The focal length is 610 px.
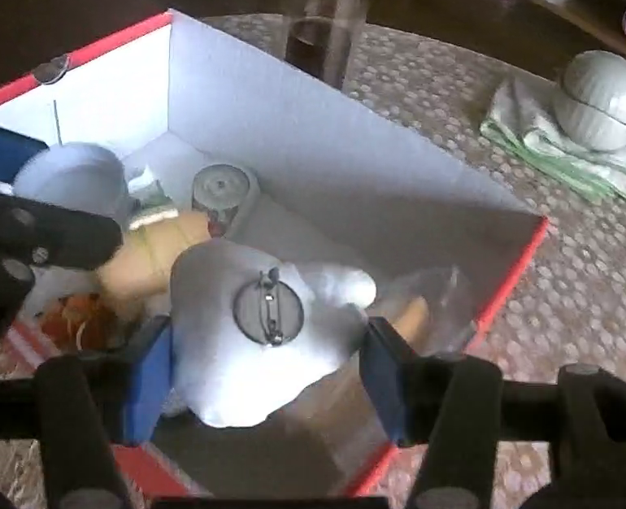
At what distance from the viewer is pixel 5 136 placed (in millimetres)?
183

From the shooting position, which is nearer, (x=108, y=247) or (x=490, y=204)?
(x=108, y=247)

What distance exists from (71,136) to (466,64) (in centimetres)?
41.0

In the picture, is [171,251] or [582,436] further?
[171,251]

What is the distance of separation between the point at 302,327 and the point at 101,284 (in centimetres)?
19.6

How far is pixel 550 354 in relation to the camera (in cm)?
37.5

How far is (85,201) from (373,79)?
1.351 ft

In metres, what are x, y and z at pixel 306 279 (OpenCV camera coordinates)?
(-0.001, 0.006, 0.148)

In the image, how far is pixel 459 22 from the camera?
1.72 m

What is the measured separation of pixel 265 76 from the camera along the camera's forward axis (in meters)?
0.36

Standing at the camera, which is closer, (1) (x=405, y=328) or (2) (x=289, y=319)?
(2) (x=289, y=319)

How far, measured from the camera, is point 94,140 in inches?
15.37

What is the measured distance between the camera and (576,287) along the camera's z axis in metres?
0.42

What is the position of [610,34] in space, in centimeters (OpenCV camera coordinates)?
(86.9, -60.7, 151.8)

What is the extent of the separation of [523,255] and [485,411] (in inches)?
8.15

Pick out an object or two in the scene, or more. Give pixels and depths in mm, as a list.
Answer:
- white plush toy (260, 332): 138 mm
- small jar (223, 193): 400 mm
- small round lid (73, 173): 196 mm
- red box (366, 138): 342 mm

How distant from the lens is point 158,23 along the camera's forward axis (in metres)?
0.38

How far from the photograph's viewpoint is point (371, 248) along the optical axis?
38.5 cm
